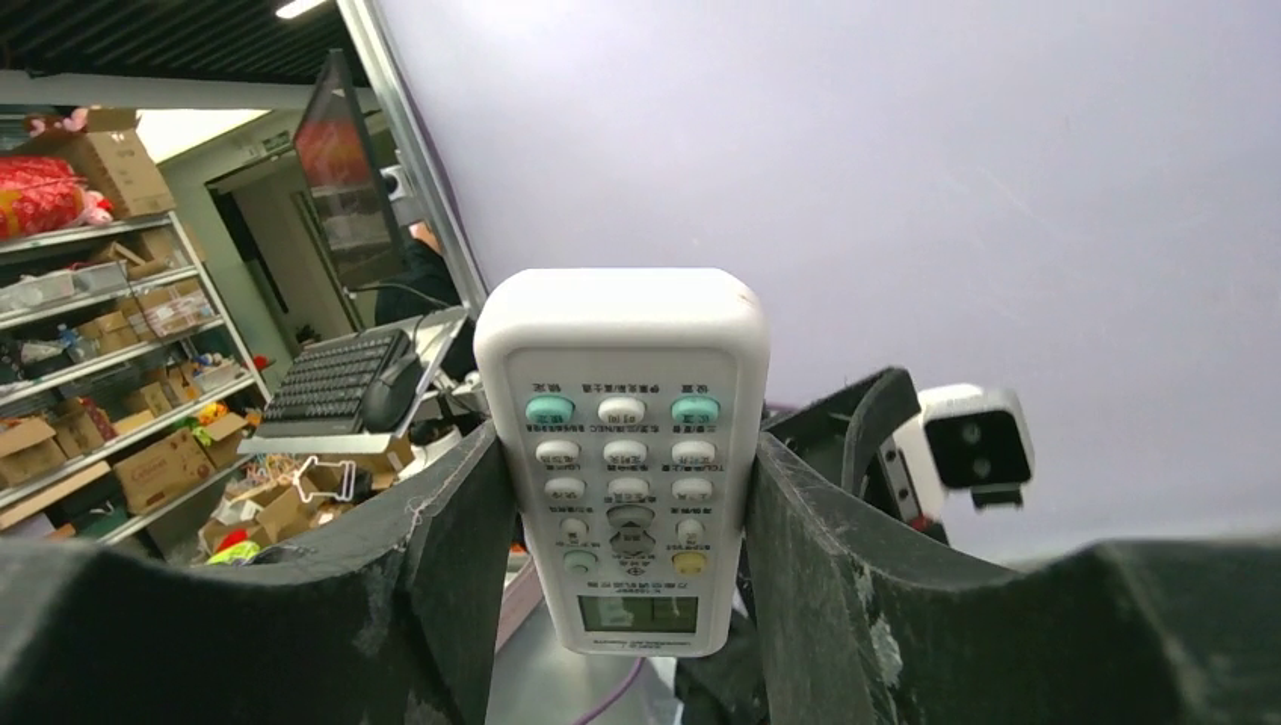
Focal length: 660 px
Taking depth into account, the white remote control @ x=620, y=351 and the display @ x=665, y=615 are 8.0 cm apart.
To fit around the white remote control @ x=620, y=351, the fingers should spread 4.8 cm.
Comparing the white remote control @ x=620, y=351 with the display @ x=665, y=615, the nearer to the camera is the white remote control.
